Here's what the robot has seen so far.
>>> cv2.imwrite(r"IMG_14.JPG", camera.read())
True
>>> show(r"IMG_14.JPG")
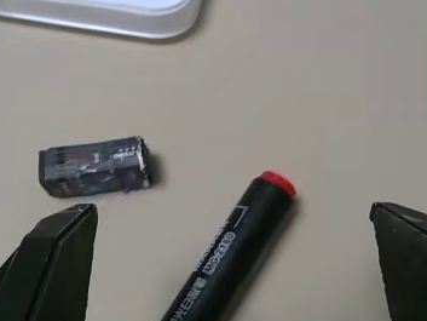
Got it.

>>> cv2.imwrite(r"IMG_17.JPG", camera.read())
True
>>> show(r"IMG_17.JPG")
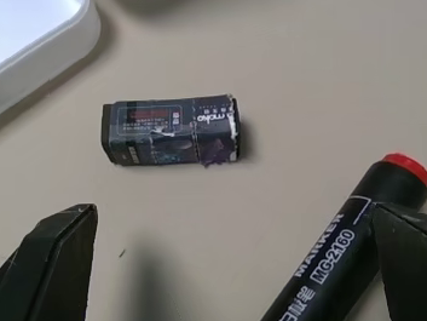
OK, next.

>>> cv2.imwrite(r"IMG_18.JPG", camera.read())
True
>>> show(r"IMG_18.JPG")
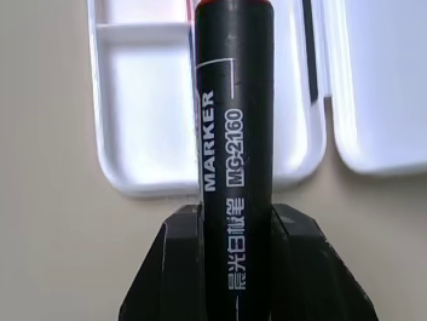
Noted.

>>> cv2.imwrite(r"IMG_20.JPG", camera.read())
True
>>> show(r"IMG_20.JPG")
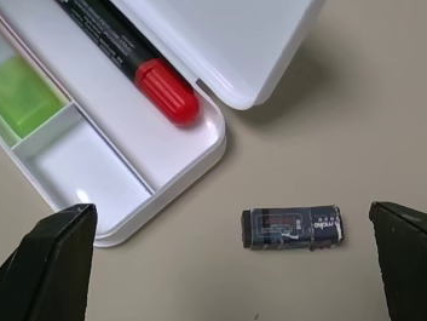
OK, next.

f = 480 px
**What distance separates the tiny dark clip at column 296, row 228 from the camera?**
I'd estimate 20.2 centimeters.

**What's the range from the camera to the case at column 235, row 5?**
It's about 20.1 centimeters away.

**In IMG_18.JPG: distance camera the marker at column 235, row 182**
Estimated at 10.8 centimeters.

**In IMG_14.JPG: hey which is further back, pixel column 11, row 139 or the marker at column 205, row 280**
Pixel column 11, row 139 sits farther back.

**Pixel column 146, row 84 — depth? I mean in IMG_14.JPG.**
About 21.8 centimeters from the camera.

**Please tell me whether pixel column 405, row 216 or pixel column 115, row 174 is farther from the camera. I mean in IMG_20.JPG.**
It would be pixel column 115, row 174.

